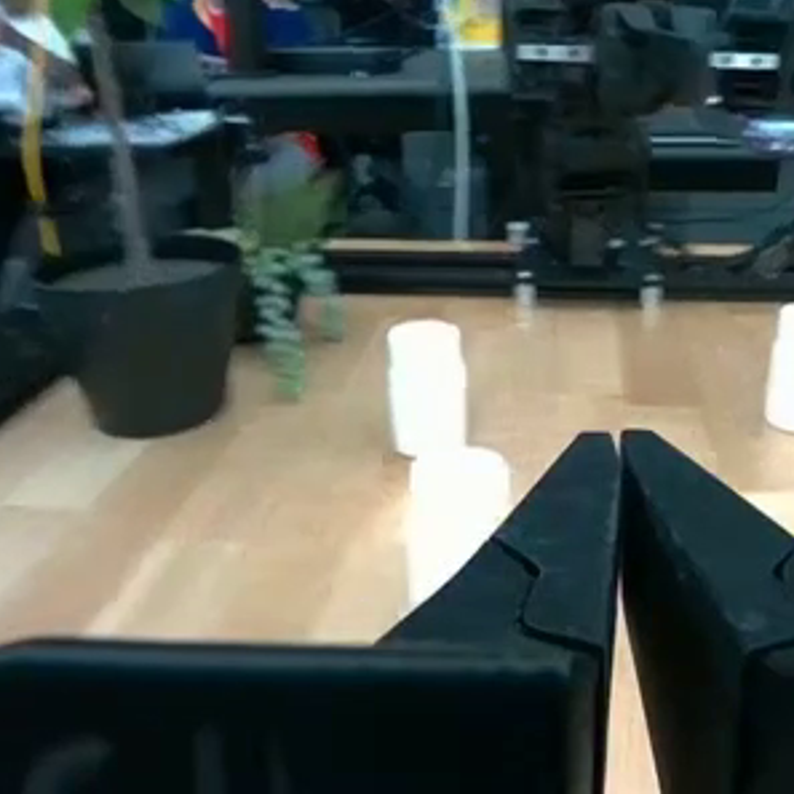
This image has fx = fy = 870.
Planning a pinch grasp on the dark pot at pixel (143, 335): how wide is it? 9.1 centimeters
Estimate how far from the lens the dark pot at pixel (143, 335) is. 47.0 centimeters
